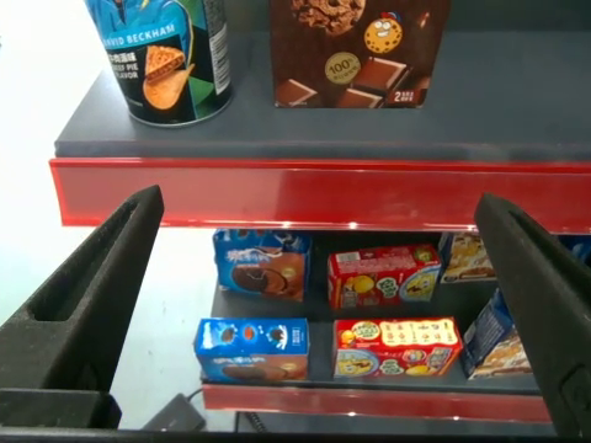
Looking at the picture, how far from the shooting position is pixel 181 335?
1.097 m

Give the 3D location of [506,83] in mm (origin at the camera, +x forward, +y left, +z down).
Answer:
(247, -128, -84)

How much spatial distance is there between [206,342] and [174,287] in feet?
2.540

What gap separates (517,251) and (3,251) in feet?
5.173

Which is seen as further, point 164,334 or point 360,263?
point 164,334

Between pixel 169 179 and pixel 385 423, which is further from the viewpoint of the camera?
pixel 385 423

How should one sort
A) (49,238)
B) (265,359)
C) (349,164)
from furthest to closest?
1. (49,238)
2. (265,359)
3. (349,164)

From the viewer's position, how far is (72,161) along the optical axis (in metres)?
0.213

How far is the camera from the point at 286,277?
0.555 meters

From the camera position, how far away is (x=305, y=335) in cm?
46.4

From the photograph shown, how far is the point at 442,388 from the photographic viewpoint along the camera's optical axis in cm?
49.9

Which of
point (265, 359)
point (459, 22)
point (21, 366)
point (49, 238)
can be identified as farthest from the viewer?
point (49, 238)

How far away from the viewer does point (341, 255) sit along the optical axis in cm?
54.0

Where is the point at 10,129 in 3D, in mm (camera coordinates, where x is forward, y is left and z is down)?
(1683, 1215, -391)

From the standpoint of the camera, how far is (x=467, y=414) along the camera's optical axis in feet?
1.699

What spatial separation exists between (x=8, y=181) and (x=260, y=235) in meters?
1.435

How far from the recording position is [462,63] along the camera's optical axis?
0.862ft

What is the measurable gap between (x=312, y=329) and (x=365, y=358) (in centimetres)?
9.2

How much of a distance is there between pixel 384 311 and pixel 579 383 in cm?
49.8

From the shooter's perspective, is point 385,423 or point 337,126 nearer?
point 337,126

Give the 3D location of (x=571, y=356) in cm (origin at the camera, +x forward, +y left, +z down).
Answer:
(8.5, -5.8, 2.8)

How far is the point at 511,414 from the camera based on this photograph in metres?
0.512
